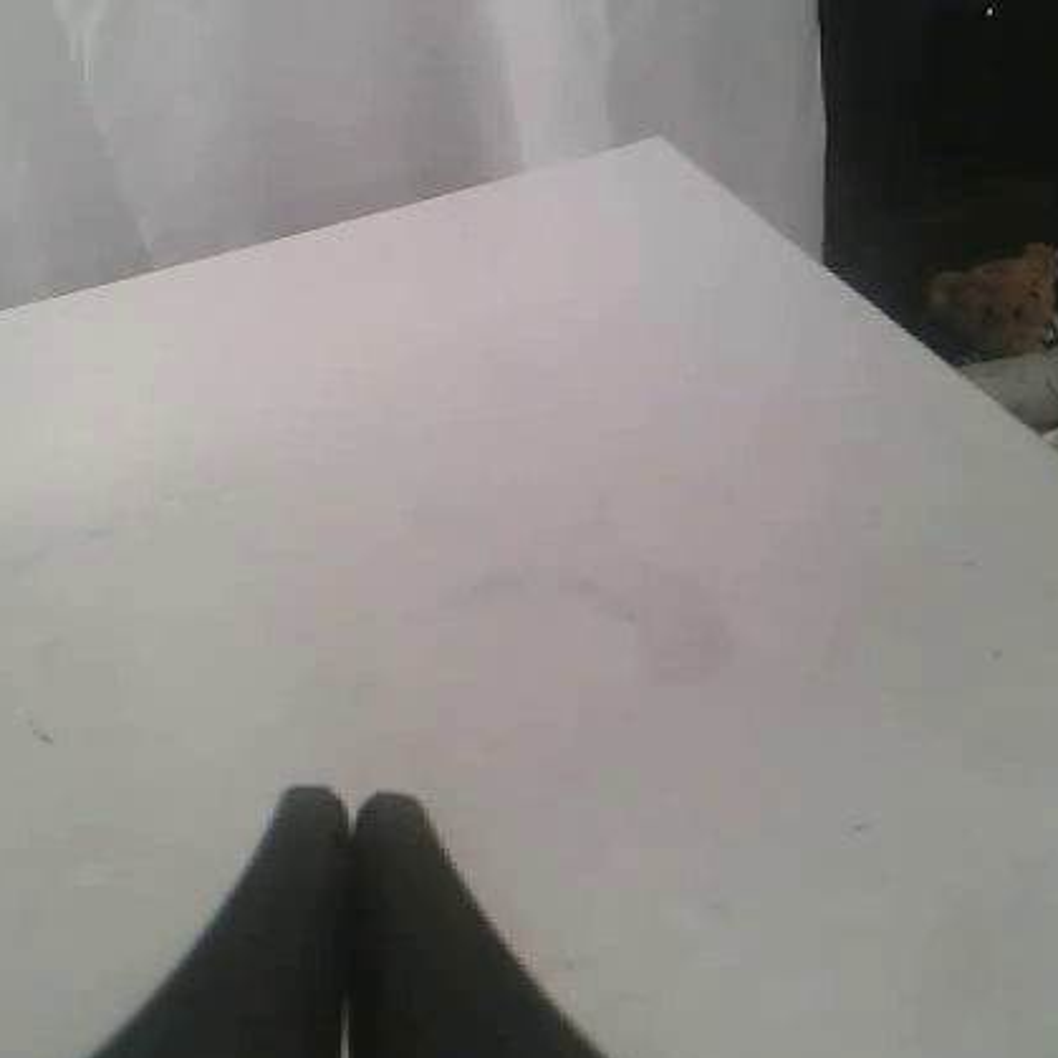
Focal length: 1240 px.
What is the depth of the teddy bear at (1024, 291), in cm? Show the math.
True span ≈ 11.3 cm
Edge pixels: (1020, 256), (1033, 351)
Span in pixels = √((1033 - 1020)² + (351 - 256)²) = 96 px
Distance = focal length × true span / span in pixels = 1240 × 11.3 / 96 = 146.0 cm
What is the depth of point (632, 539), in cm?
41.6
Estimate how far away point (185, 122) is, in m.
0.727
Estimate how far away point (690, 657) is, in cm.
36.7
